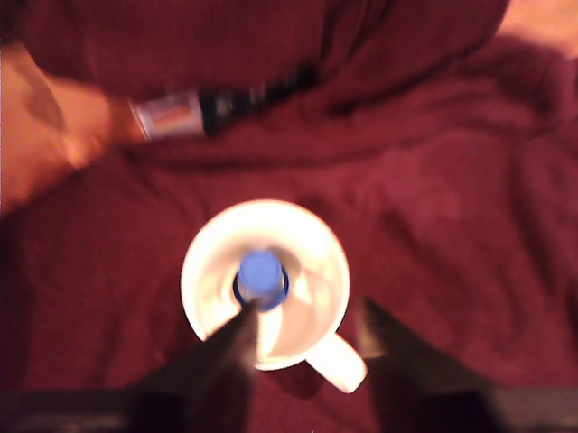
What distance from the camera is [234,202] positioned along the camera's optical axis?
0.297m

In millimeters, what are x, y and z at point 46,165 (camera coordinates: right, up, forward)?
(-179, 40, 299)

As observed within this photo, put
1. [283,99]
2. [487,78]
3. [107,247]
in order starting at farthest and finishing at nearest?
1. [487,78]
2. [283,99]
3. [107,247]

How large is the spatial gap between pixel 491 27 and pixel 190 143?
0.234 m

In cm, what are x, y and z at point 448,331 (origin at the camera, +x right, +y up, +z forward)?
(10.8, -7.7, 28.1)

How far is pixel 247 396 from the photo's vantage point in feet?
0.363

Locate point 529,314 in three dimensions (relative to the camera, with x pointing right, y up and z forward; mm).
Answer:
(169, -67, 291)

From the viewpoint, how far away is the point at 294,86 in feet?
0.983

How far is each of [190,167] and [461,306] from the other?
0.713 feet

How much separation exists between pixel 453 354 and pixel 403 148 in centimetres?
15.8

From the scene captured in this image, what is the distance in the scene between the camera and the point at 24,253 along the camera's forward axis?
0.869 ft

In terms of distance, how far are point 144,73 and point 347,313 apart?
0.194 metres

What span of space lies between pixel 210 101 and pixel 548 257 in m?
0.271

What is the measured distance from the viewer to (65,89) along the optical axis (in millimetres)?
323

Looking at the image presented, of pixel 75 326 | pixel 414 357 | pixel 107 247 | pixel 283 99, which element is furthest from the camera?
pixel 283 99

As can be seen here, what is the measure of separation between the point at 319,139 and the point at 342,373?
0.580ft

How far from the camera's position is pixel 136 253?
0.277 metres

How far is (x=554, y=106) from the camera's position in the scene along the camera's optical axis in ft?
1.067

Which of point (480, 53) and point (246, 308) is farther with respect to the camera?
point (480, 53)

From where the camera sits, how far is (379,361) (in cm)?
10.3

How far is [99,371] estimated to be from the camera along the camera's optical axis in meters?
0.246

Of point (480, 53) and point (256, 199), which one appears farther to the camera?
point (480, 53)

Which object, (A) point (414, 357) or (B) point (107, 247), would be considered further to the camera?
(B) point (107, 247)
